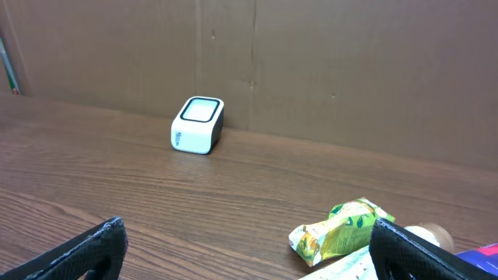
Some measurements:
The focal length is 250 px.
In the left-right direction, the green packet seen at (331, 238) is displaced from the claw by 9.6 centimetres to the right.
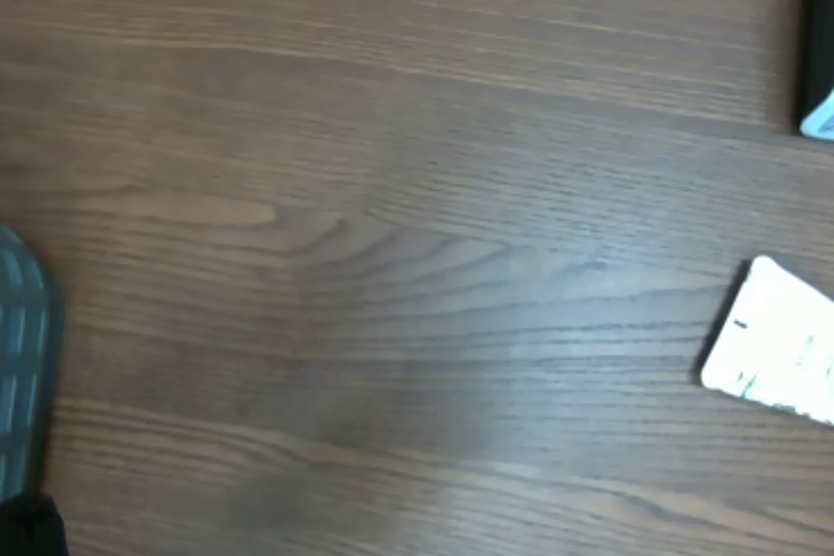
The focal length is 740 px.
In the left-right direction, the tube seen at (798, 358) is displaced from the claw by 19.9 centimetres to the right.
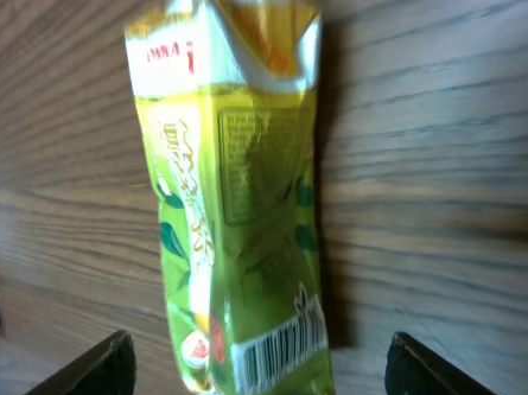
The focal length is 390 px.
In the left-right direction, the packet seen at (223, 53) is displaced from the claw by 0.9 centimetres to the left.
